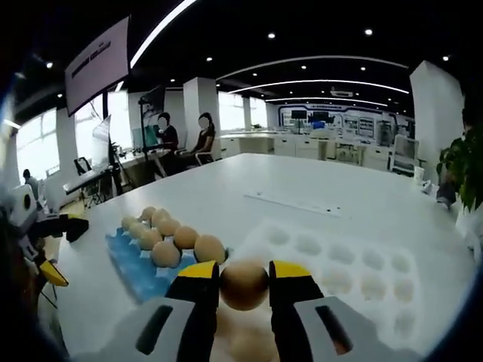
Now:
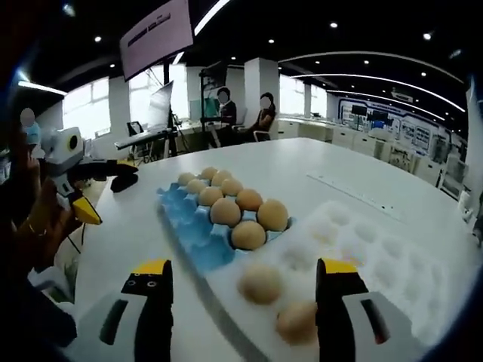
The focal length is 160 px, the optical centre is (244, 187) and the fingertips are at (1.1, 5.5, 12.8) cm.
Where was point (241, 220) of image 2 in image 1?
[181, 259]
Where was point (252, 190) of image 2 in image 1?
[187, 227]
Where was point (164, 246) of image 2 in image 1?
[122, 292]
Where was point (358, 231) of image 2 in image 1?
[299, 246]
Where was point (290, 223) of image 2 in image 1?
[227, 254]
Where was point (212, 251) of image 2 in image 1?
[160, 292]
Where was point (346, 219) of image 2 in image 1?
[286, 236]
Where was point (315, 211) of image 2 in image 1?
[251, 235]
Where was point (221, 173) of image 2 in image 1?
[158, 212]
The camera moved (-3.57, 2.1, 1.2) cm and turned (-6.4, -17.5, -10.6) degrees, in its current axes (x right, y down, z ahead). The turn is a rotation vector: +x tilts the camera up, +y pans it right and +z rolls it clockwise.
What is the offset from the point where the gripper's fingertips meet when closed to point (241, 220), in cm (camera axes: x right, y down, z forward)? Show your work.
Match in image 1: (181, 259)
Lens distortion: too large to triangulate
Depth ≈ 21.2 cm
Right of the camera ≈ -0.3 cm
Down from the camera ≈ 4.5 cm
From the fingertips = (right, down, depth) − fingertips = (-0.3, 4.5, 21.2) − (1.1, 5.5, 12.8) = (-1.4, -1.0, 8.4) cm
Is that point where the fingertips would close? no
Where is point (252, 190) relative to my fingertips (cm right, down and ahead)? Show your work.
Match in image 1: (187, 227)
Lens distortion: too large to triangulate
Depth ≈ 24.4 cm
Right of the camera = (x − centre x) × depth / focal length = (252 − 244) × 24.4 / 160 = 1.2 cm
Down from the camera = (y − centre y) × depth / focal length = (190 − 187) × 24.4 / 160 = 0.5 cm
From the fingertips = (right, down, depth) − fingertips = (1.2, 0.5, 24.4) − (1.1, 5.5, 12.8) = (0.1, -5.0, 11.6) cm
Is that point where the fingertips would close? no
